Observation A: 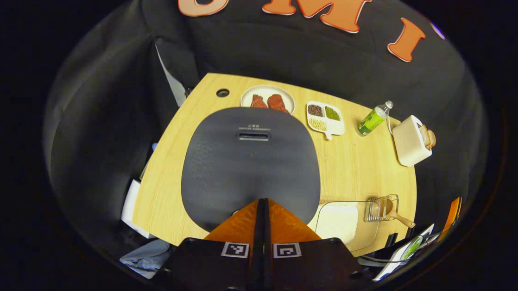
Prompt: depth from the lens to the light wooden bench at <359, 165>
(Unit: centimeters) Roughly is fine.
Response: about 44 cm

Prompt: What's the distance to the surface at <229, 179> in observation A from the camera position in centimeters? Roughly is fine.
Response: about 20 cm

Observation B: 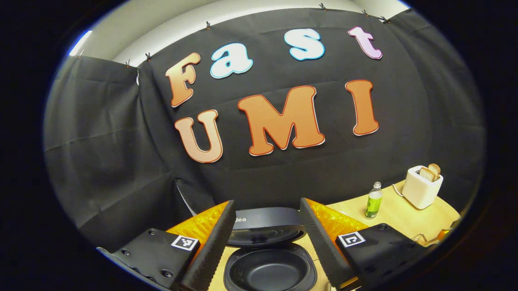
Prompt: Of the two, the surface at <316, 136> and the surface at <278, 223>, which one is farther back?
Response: the surface at <316, 136>

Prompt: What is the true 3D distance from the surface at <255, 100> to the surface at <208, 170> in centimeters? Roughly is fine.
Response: about 53 cm

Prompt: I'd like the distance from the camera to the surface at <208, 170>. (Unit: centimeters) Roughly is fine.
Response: about 83 cm

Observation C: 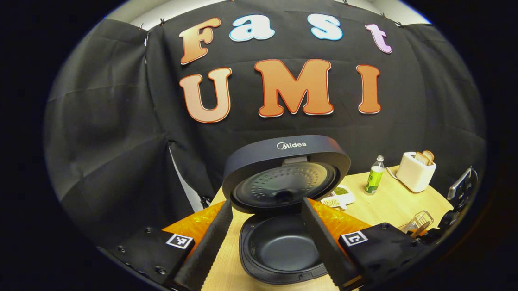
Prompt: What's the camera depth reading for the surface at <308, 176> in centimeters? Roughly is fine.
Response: about 26 cm

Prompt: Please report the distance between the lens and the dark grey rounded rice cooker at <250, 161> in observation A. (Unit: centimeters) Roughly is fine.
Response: about 22 cm

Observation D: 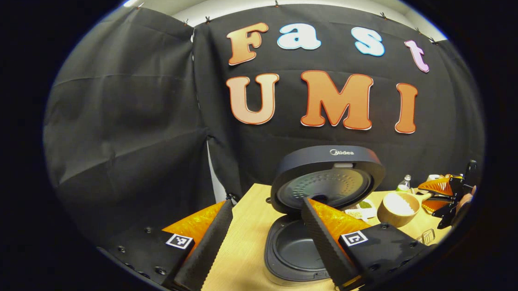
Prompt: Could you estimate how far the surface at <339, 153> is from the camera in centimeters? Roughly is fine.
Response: about 20 cm

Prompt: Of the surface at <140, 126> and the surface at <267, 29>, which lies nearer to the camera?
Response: the surface at <140, 126>

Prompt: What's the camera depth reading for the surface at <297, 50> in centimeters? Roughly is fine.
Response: about 60 cm

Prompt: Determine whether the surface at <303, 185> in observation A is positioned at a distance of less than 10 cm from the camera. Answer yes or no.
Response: no

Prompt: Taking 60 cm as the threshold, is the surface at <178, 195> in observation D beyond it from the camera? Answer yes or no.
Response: yes

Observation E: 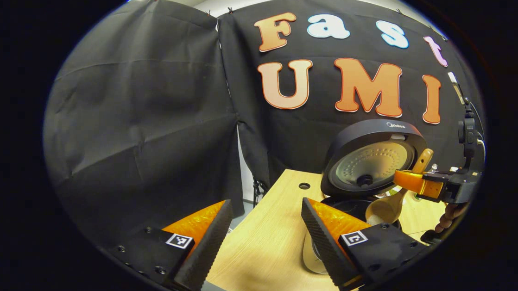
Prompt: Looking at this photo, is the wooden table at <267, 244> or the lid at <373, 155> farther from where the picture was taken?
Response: the wooden table

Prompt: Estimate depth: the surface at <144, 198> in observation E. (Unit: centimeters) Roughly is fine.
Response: about 46 cm

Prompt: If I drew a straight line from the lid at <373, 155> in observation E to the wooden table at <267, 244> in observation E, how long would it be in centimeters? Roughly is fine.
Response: about 41 cm

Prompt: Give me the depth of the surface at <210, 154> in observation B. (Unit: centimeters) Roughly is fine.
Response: about 80 cm

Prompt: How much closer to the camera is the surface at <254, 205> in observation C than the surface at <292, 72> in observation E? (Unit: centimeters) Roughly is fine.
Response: 38 cm

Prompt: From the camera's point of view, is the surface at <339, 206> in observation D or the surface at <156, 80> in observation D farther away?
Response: the surface at <156, 80> in observation D

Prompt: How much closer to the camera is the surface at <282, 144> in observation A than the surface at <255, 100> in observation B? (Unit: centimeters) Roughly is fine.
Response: 40 cm

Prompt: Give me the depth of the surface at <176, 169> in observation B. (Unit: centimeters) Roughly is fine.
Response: about 91 cm

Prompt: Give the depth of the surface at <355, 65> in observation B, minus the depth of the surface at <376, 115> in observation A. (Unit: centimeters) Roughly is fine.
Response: 9 cm

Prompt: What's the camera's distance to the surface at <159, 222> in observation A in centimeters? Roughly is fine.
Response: about 31 cm

